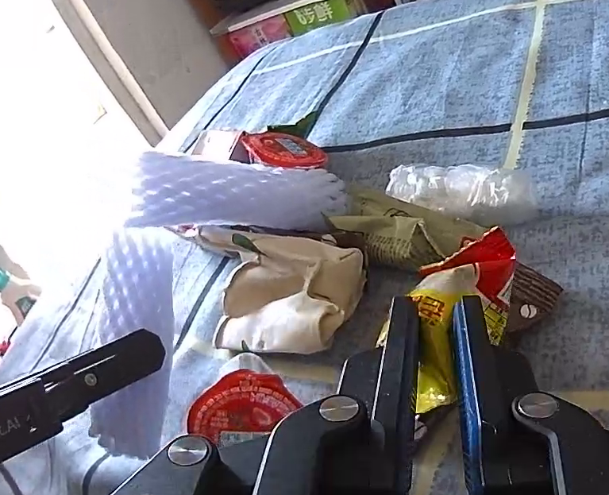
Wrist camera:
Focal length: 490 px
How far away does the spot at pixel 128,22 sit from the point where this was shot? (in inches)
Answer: roughly 49.2 inches
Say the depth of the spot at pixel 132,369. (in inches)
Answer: roughly 7.2 inches
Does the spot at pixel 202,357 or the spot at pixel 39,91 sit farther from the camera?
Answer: the spot at pixel 39,91
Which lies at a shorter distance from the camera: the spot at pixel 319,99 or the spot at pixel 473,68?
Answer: the spot at pixel 473,68
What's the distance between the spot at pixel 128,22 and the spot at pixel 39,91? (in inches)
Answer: roughly 55.8 inches
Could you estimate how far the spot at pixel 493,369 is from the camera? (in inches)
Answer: roughly 3.4 inches
